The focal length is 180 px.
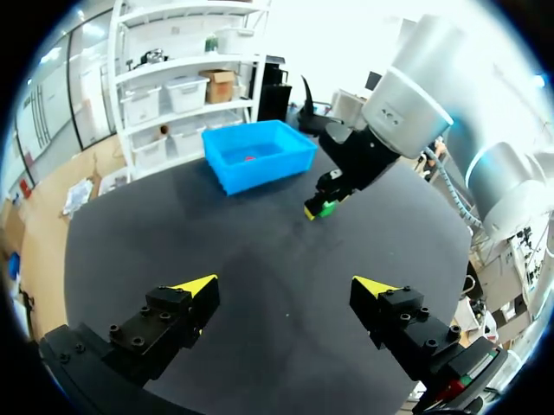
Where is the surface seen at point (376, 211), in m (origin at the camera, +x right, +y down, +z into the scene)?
(0.221, -0.001, 0.404)

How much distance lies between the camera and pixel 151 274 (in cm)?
21.3

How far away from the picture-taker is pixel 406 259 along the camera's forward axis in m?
0.321

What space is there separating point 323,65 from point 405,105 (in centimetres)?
253.9

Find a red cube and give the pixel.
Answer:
(250,157)

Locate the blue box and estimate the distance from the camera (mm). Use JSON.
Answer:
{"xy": [228, 169], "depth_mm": 303}

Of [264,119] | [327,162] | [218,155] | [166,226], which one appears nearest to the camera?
[166,226]

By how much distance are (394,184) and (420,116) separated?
1.483ft

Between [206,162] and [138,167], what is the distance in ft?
4.160

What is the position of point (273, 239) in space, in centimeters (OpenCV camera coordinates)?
(-2.0, 4.6, 30.4)

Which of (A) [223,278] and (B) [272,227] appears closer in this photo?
(A) [223,278]

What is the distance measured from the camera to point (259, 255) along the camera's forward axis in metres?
0.279

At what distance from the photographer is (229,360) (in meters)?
0.166

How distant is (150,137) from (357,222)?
1564mm

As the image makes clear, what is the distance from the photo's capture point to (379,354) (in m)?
0.189

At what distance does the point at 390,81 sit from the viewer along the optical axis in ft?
0.410

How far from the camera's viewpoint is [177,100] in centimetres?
91.5

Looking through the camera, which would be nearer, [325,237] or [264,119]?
[325,237]

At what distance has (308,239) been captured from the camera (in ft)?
1.035
